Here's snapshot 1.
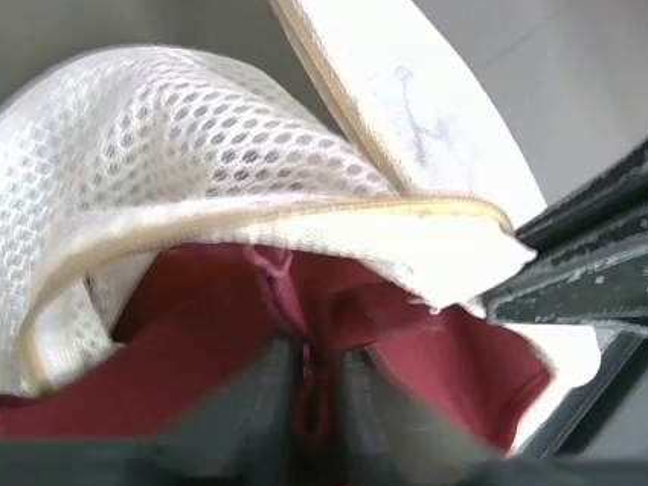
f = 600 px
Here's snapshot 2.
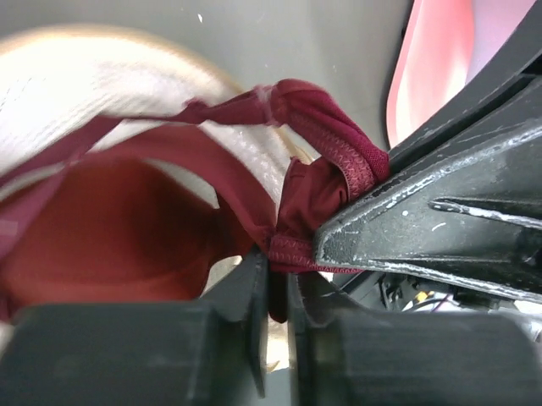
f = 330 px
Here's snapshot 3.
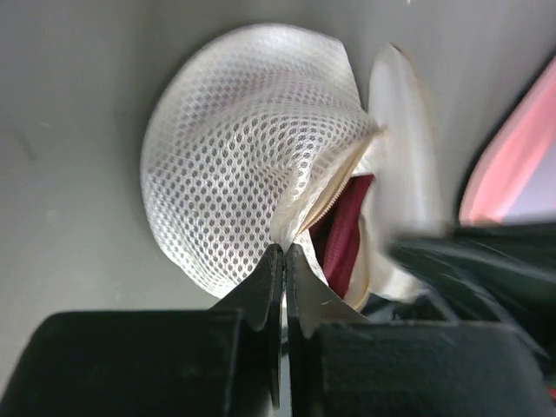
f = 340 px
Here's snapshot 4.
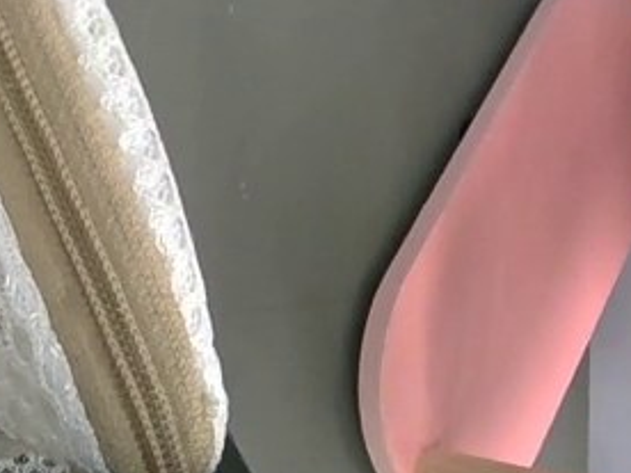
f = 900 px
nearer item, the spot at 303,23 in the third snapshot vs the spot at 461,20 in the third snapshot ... spot at 303,23 in the third snapshot
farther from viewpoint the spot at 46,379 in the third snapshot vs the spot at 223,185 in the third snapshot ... spot at 223,185 in the third snapshot
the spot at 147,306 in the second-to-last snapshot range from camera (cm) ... 22
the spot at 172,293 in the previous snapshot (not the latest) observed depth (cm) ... 23
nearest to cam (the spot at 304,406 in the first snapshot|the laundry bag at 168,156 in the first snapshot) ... spot at 304,406 in the first snapshot
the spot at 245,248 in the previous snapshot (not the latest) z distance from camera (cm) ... 16
